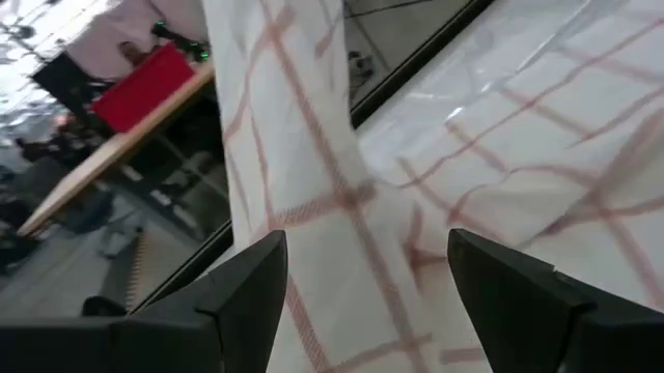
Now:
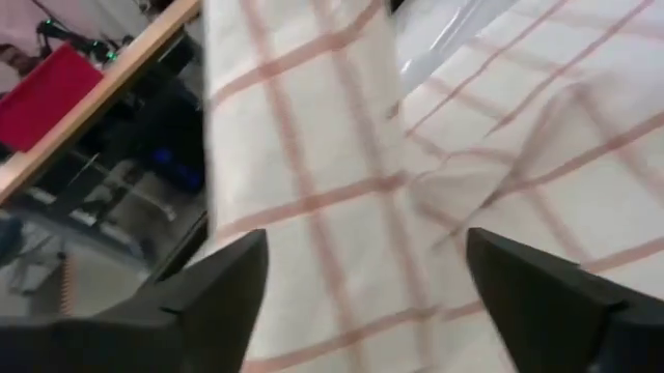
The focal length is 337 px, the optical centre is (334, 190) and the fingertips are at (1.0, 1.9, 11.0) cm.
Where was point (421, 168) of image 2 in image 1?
[480, 180]
